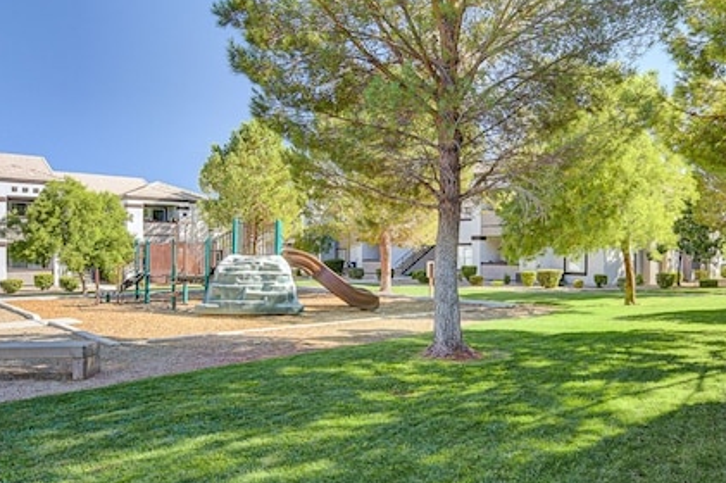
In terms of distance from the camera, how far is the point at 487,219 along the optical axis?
1618 inches

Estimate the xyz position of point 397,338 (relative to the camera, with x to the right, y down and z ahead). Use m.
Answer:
(0.75, 2.05, 11.92)

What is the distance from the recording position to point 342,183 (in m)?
10.1

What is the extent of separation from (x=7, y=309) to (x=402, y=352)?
50.8ft

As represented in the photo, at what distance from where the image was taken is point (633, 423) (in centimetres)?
524

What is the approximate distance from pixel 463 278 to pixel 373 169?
1213 inches

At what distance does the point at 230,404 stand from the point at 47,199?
22.6 m

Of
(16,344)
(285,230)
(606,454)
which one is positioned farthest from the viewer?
(285,230)

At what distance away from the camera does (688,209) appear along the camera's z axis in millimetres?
32073

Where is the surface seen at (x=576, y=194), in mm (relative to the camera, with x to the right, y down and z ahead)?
(6848, -1513, 17706)

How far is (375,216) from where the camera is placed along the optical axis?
2461cm

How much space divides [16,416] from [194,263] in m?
21.7

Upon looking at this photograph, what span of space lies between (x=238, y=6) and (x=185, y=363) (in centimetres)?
569

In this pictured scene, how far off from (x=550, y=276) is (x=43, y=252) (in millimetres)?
25291

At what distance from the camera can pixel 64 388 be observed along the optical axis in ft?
25.6

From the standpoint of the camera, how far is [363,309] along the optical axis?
64.0 feet

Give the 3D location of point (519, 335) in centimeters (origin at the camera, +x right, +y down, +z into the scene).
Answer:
(338, 202, 1196)

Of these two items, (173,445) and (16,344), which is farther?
(16,344)

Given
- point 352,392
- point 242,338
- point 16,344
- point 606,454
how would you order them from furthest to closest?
1. point 242,338
2. point 16,344
3. point 352,392
4. point 606,454

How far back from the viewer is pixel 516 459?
14.5 ft

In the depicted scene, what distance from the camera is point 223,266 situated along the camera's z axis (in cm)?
1841

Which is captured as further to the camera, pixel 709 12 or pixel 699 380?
pixel 709 12

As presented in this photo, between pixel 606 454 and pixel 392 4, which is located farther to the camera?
pixel 392 4
